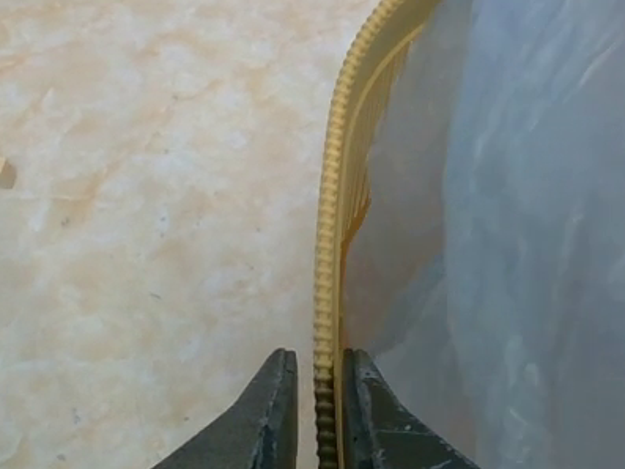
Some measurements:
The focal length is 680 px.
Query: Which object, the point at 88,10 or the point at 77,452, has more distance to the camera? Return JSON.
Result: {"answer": "point at 88,10"}
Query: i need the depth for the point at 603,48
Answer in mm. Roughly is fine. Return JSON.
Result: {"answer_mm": 247}
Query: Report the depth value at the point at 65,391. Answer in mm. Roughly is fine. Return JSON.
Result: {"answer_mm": 422}
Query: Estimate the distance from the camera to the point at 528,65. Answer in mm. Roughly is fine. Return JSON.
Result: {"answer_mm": 236}
